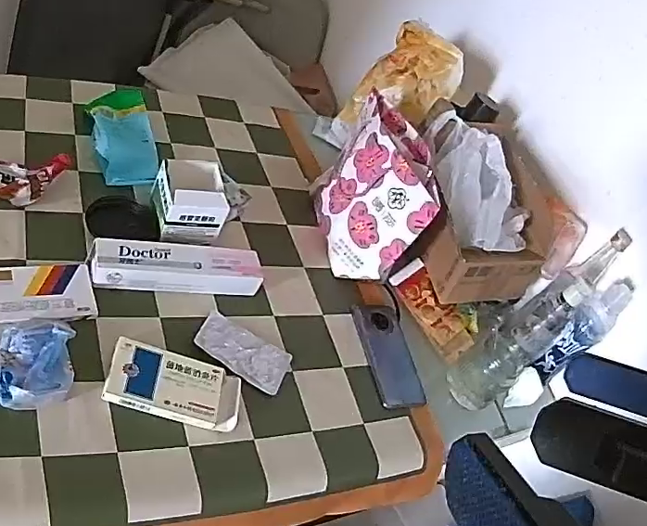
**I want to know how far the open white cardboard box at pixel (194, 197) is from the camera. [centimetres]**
approximately 67.6 centimetres

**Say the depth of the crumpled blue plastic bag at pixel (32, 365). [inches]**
approximately 18.9 inches

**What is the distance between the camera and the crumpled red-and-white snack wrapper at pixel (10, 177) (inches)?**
approximately 24.6 inches

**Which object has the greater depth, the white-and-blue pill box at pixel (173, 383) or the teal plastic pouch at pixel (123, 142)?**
the teal plastic pouch

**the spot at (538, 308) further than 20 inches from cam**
yep

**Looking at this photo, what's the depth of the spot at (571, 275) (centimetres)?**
approximately 82.8 centimetres

